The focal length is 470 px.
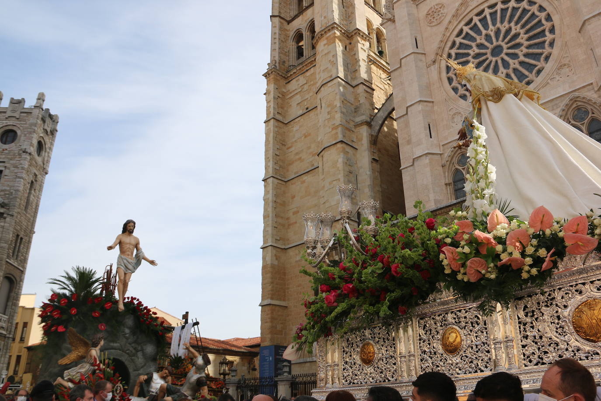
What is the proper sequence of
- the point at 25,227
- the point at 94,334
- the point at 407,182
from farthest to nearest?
the point at 25,227, the point at 407,182, the point at 94,334

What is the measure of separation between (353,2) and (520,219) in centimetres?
2256

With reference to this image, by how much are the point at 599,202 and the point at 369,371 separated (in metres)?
2.01

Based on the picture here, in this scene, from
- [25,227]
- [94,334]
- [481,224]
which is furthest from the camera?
[25,227]

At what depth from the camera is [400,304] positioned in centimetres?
345

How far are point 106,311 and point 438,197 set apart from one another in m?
10.7

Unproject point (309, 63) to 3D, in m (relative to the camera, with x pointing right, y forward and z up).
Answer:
(0.44, 24.62, 7.11)

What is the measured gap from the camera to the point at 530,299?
9.41 ft

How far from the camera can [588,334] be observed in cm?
257

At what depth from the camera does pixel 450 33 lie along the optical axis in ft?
58.5

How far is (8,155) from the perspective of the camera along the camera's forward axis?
32219 mm

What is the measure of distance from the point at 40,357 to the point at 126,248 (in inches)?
93.0

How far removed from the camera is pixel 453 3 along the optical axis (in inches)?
711

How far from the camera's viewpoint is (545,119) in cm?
412

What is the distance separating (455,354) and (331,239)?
8.02 ft

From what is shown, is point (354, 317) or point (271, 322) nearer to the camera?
point (354, 317)

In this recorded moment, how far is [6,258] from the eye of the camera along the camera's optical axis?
28734 millimetres

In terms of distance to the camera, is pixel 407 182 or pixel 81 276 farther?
pixel 407 182

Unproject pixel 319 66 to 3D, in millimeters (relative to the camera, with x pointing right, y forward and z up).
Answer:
(923, 22453, 6333)

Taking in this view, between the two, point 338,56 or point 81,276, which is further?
point 338,56

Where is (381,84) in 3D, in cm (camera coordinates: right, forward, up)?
(410, 2394, 587)

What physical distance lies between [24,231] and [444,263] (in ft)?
115

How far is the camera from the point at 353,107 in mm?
21719
